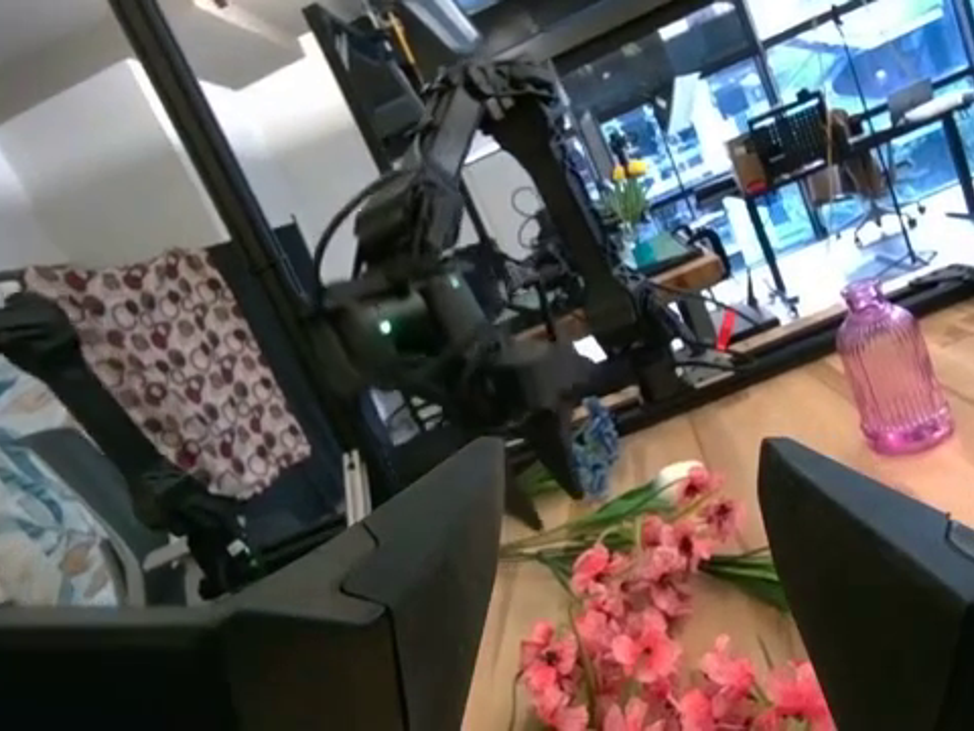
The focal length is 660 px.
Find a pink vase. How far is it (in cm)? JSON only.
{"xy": [906, 419], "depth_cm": 48.2}
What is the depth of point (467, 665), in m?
0.085
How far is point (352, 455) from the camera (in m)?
0.777
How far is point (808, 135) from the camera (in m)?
3.858
